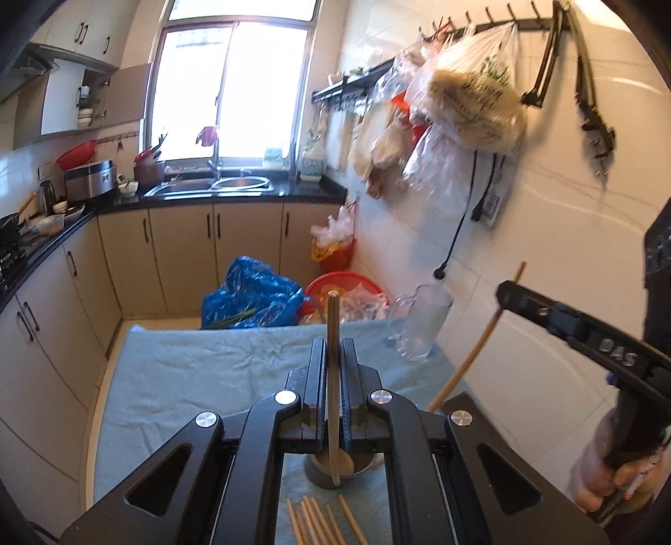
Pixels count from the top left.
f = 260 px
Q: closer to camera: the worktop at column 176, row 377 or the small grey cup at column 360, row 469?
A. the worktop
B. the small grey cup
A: B
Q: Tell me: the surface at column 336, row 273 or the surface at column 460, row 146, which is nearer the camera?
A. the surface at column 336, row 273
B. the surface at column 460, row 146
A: B
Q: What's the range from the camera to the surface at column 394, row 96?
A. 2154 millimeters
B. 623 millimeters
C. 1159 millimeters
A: B
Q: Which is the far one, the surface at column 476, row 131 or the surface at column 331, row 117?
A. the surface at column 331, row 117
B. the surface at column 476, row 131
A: A
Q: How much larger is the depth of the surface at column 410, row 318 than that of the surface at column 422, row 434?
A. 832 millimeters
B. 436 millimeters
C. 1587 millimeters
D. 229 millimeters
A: B
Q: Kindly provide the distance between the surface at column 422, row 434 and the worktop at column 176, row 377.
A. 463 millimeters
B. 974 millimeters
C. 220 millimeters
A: A
